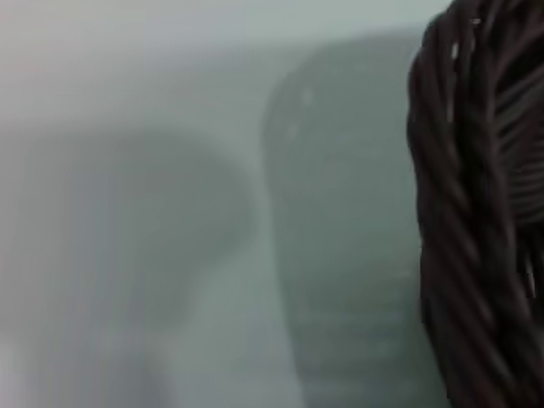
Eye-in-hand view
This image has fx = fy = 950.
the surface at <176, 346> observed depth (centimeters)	26.7
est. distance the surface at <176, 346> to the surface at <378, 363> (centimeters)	6.0
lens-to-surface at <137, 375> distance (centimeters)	26.2
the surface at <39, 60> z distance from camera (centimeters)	28.9
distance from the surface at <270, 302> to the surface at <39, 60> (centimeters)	9.8
